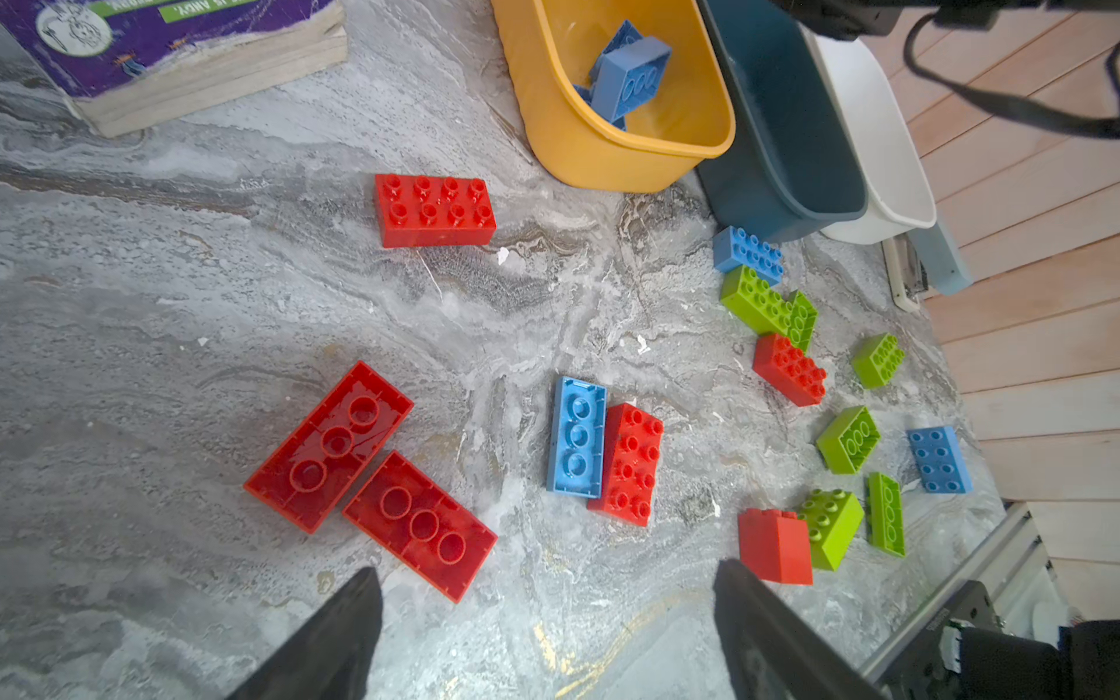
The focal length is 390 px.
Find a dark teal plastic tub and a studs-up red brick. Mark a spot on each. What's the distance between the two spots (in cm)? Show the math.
Dark teal plastic tub: at (799, 142), depth ≈ 42.2 cm
Studs-up red brick: at (433, 210), depth ≈ 21.9 cm
Gap across the image ≈ 36.3 cm
Depth gap = 42.2 - 21.9 = 20.3 cm
Distance = √(gap across the image² + depth gap²) = √(36.3² + 20.3²) = 41.6 cm
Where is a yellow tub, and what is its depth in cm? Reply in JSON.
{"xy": [569, 154], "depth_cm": 26.0}
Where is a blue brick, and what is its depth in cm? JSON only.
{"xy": [581, 399], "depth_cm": 24.8}
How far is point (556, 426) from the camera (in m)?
0.234
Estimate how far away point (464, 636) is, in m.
0.194
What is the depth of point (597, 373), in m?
0.269
